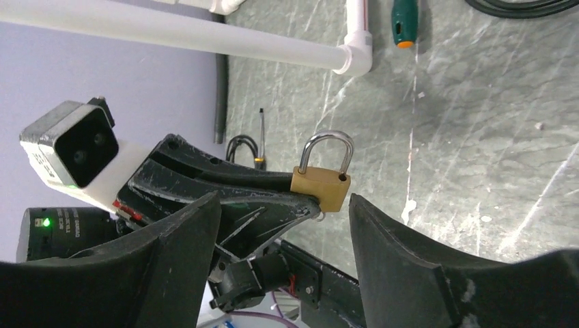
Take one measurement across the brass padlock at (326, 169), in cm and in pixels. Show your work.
True span ≈ 3.5 cm
Edges: (301, 159), (350, 179)
Span in pixels = √((350 - 301)² + (179 - 159)²) = 53 px
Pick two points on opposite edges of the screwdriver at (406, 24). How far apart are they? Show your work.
True span ≈ 2.6 cm
Edges: (392, 24), (418, 24)
Span in pixels = 418 - 392 = 26 px
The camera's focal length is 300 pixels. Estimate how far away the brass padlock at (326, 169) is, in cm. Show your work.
Depth = focal length × true span / span in pixels = 300 × 3.5 / 53 = 19.8 cm
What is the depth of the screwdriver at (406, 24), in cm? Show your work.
Depth = focal length × true span / span in pixels = 300 × 2.6 / 26 = 30.0 cm
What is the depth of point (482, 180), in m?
0.283
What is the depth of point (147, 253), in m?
0.076
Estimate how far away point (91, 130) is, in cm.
18.2
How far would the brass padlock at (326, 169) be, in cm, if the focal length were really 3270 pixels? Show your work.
Depth = focal length × true span / span in pixels = 3270 × 3.5 / 53 = 215.9 cm
